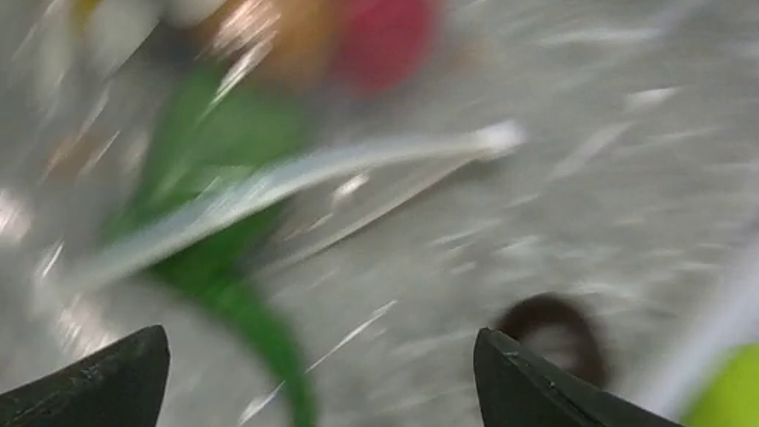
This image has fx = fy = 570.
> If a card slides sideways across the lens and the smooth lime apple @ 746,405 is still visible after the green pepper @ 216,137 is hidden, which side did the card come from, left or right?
left
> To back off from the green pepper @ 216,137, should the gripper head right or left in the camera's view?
right
